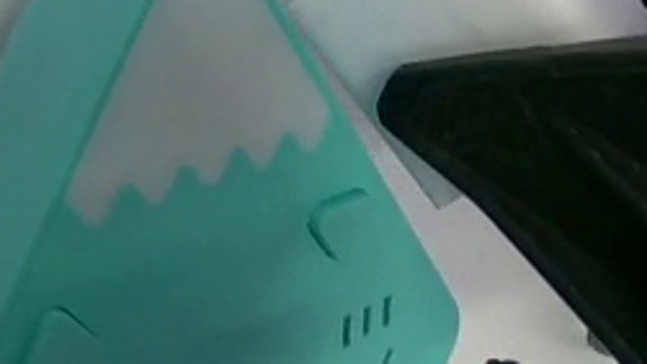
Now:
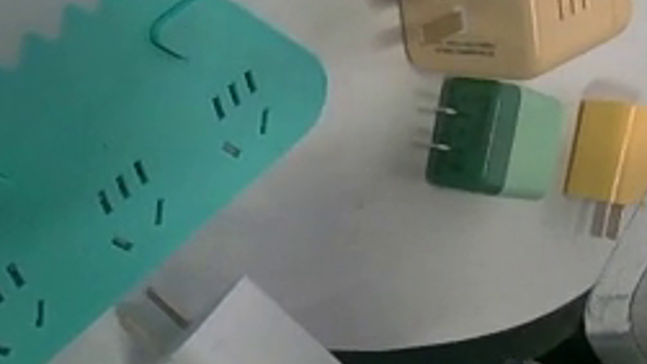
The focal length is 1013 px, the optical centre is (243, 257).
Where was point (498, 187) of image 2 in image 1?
out of view
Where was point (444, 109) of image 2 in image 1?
hidden
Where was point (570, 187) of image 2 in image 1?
out of view
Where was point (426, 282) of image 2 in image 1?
out of view
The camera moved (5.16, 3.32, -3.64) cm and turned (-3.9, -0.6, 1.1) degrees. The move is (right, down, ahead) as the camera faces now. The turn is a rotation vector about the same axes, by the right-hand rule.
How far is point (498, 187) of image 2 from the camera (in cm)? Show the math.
Same point in image 1: out of view, so can't triangulate
Depth ~ 36.5 cm
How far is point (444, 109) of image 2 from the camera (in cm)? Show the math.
Same point in image 1: hidden, so can't triangulate
Depth ~ 37.1 cm
